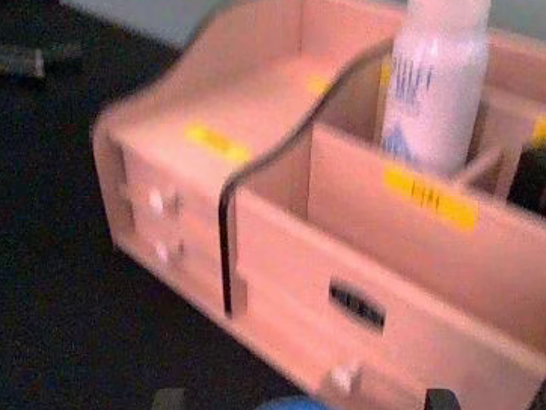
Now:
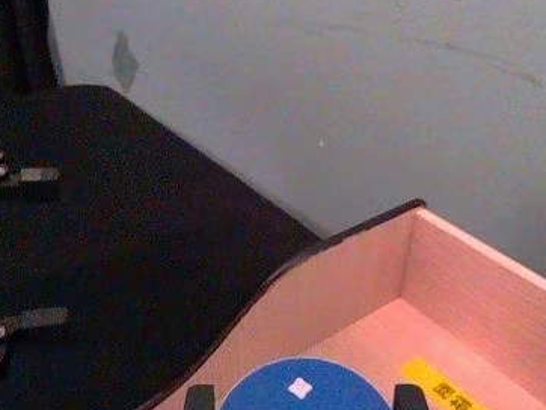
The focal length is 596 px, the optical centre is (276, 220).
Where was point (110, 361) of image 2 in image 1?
hidden
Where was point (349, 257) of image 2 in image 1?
[261, 15]
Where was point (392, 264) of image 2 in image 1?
[291, 31]
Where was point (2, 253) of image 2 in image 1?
out of view
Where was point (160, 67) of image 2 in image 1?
out of view
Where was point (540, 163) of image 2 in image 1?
out of view
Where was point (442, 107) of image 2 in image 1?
out of view
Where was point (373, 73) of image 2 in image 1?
out of view
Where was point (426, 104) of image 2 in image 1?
out of view
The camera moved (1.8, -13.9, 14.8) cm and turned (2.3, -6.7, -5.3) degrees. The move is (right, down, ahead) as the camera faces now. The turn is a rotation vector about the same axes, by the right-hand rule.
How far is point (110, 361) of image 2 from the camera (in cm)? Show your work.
In image 1: hidden, so can't triangulate
Depth by eye: about 37.9 cm
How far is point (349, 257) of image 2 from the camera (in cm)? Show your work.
In image 1: (261, 15)
Lens distortion: small
Without the rotation = (261, 15) rotated by (-2.3, 6.7, 5.3) degrees = (348, 43)
Parallax in y = 43 - 257 = -214 px
Pixels from centre = 43 - 220 = -177 px
Depth = (focal length * move down - pixels from centre * move ahead) / parallax = (596 * (-13.9) - (-177) * 14.8) / (-214) = (-8284.4 - (-2619.6)) / (-214) = -5664.8 / (-214) = 26.5 cm
